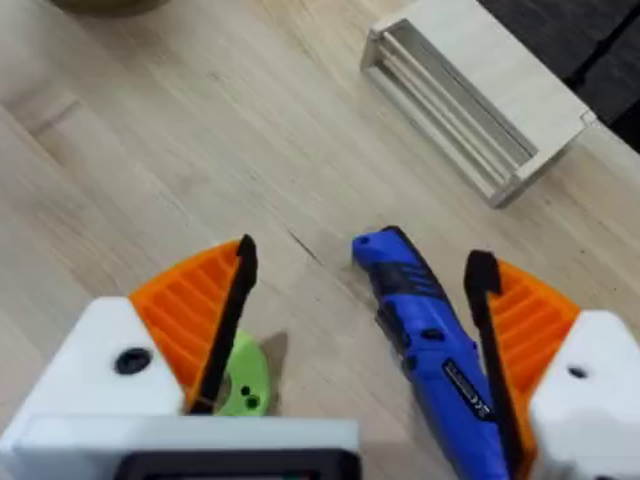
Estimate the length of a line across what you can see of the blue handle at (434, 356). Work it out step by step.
Physical size ≈ 4.9 cm
Opposite edges: (407, 370), (469, 339)
Size in pixels = sqrt((469 - 407)^2 + (370 - 339)^2) = 69 px
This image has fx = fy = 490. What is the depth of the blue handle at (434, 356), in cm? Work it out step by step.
Distance = focal length * physical size / size in pixels = 490 * 4.9 / 69 = 34.8 cm
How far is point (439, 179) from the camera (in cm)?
43.4
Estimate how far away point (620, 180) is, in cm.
47.0
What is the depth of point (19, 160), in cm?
37.2
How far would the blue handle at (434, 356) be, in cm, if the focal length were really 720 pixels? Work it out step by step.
Distance = focal length * physical size / size in pixels = 720 * 4.9 / 69 = 51.1 cm
